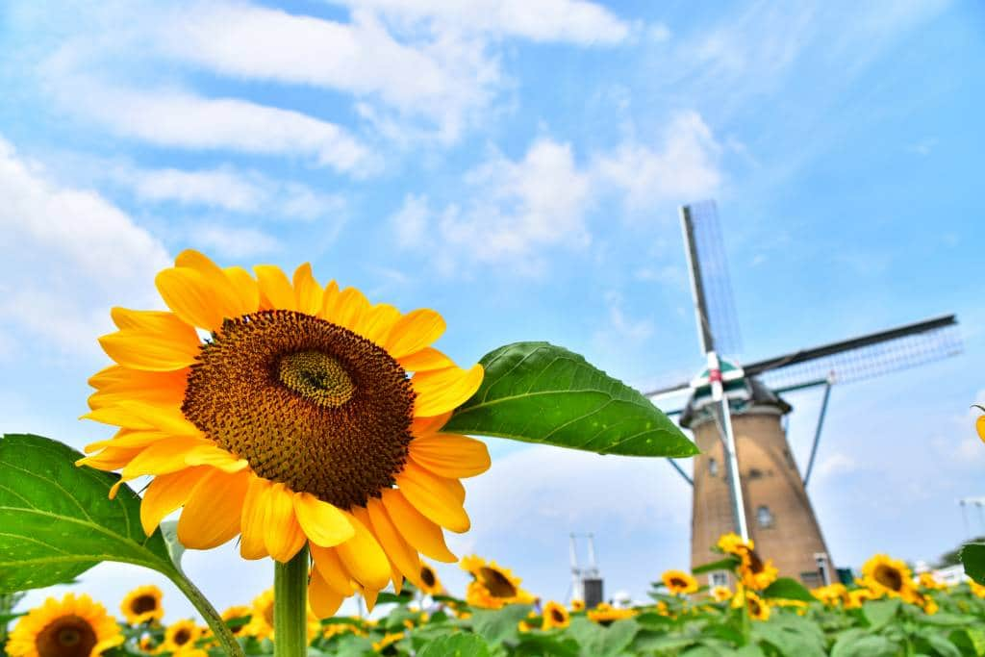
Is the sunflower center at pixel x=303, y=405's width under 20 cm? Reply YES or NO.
YES.

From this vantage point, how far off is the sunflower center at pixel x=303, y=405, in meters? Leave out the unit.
0.61

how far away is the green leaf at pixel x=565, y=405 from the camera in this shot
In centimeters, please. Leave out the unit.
63

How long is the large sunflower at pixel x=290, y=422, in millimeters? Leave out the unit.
189

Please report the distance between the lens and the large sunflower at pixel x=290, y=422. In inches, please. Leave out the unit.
24

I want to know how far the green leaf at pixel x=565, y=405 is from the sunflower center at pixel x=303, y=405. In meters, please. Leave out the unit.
0.12

